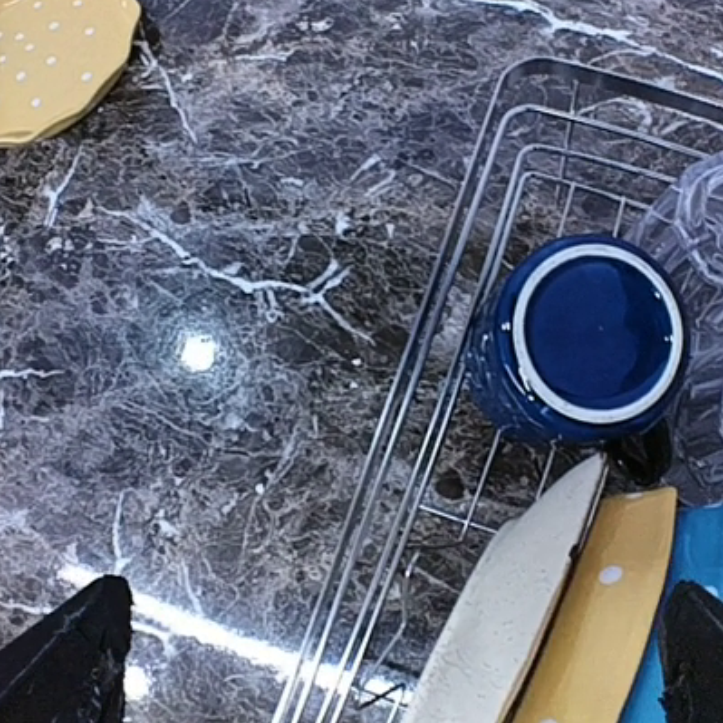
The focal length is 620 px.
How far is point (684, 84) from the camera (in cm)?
36.8
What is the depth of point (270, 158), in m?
0.400
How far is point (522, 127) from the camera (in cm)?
37.7
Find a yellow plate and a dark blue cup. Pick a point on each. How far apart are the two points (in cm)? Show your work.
Yellow plate: pixel (55, 33), depth ≈ 45.4 cm
Dark blue cup: pixel (578, 347), depth ≈ 22.8 cm
Gap in the image plane ≈ 45.0 cm
Depth gap = 45.4 − 22.8 = 22.6 cm
Distance = √(gap in the image plane² + depth gap²) = √(45.0² + 22.6²) = 50.4 cm
